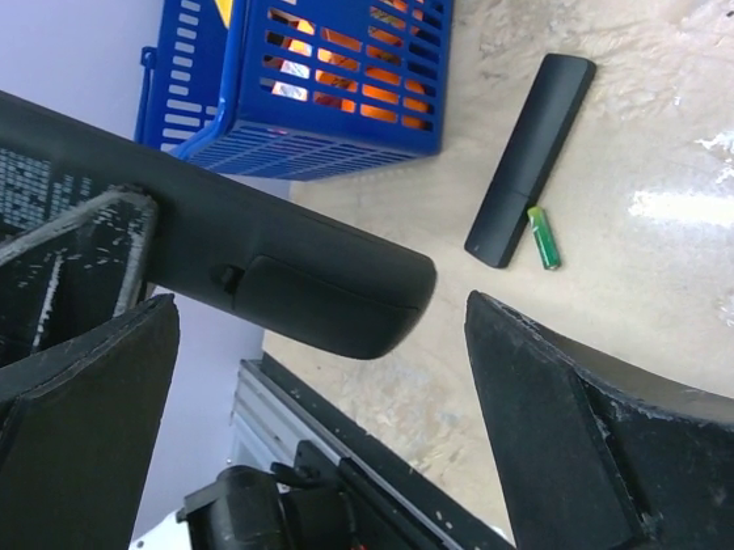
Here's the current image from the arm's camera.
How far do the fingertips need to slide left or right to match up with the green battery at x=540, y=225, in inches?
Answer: I'd say 6 in right.
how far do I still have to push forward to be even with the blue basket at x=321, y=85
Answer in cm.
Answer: Still 23 cm.
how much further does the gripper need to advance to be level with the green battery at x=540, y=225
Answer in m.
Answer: Around 0.15 m forward.
